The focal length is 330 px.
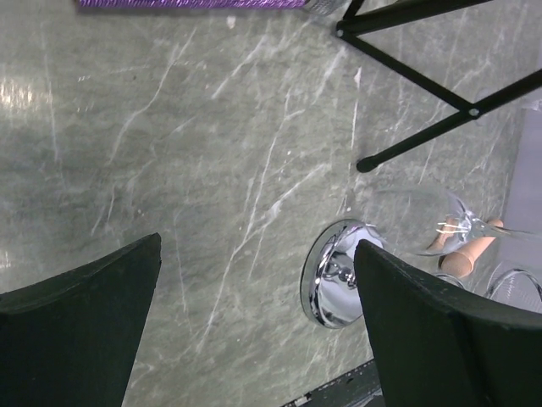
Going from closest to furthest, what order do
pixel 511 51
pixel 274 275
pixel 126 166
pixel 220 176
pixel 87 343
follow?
pixel 87 343, pixel 126 166, pixel 220 176, pixel 274 275, pixel 511 51

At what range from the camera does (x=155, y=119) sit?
26.6 cm

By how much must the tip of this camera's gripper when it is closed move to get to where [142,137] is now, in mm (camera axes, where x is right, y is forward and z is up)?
(-95, 113, 71)

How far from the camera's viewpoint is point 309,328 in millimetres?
430

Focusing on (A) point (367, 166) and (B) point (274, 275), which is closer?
(B) point (274, 275)

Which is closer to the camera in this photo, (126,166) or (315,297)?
(126,166)

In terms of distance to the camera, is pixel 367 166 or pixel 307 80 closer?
pixel 307 80

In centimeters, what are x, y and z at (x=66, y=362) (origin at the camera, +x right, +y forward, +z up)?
(-5.1, 8.2, -3.9)

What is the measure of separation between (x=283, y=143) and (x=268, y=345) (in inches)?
9.21

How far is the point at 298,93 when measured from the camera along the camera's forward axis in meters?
0.348

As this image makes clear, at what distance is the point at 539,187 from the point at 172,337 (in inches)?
34.33

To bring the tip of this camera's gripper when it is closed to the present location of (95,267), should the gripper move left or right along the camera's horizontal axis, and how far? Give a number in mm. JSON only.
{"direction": "left", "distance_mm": 49}

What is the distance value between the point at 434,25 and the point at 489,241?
1.464ft

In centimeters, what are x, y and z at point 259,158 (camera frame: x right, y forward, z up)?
(-1.0, 33.3, 4.7)

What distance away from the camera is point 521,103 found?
0.722 metres

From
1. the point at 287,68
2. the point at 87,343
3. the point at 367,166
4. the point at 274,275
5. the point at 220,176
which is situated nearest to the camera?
the point at 87,343

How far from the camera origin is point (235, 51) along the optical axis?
11.63 inches

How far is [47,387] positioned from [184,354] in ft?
0.884

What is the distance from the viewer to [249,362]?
1.238 feet

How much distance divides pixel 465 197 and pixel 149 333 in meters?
0.609

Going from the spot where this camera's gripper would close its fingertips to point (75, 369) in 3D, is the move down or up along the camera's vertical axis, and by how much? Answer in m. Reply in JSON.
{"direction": "down", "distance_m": 0.025}

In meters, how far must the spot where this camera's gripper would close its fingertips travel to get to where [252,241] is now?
0.199

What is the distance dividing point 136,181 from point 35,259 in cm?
8.9

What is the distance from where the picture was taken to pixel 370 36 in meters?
0.397

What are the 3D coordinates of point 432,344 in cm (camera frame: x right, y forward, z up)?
(3.8, 7.7, -3.2)

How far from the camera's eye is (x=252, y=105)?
0.317 metres

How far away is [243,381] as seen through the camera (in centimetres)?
37.6
